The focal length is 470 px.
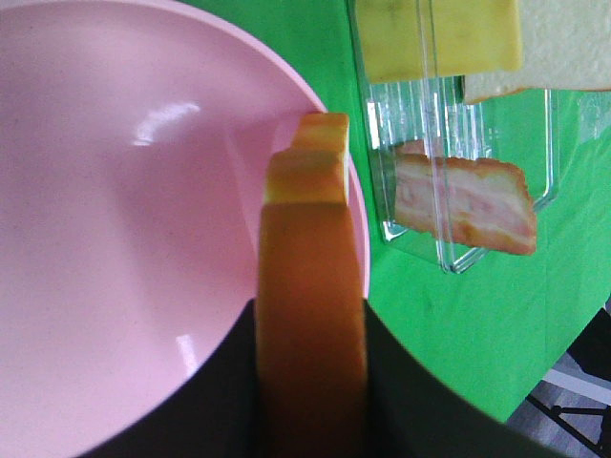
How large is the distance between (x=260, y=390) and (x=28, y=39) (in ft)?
0.380

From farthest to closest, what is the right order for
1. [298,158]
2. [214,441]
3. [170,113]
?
[170,113], [298,158], [214,441]

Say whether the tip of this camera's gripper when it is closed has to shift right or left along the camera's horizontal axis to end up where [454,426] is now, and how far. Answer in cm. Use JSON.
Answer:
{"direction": "right", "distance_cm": 2.1}

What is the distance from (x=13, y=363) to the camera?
15.3 centimetres

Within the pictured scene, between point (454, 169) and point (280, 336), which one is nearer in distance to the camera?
point (280, 336)

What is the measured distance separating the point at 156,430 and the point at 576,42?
0.282m

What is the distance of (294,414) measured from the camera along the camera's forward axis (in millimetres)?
77

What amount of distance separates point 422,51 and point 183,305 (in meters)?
0.150

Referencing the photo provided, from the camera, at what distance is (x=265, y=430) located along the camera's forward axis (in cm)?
7.7

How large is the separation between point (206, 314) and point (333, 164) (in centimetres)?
12.2

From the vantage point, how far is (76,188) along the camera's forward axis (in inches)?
6.25

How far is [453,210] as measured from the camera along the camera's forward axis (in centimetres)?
22.9

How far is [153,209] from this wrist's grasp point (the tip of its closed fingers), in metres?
0.086

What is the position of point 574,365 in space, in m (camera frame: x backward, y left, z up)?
(-1.790, -1.018, -0.594)

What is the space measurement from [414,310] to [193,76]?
21.4 centimetres

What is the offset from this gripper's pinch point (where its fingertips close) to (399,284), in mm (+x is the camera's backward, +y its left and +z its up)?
(-176, -60, -17)

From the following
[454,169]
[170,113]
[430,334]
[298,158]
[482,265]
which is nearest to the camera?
[298,158]

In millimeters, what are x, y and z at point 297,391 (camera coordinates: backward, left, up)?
(-77, 1, -30)

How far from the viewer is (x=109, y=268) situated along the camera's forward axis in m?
0.170

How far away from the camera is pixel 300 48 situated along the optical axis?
0.721 ft

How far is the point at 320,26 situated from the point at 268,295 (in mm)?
178

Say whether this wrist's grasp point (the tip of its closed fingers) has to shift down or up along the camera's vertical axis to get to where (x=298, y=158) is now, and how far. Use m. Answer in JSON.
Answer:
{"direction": "up", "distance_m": 0.043}

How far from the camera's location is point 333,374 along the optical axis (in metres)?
0.077

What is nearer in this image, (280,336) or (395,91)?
(280,336)

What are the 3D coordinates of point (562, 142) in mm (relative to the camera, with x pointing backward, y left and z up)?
(-436, -238, 60)

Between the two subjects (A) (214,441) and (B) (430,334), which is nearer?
(A) (214,441)

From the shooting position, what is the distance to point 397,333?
0.302 metres
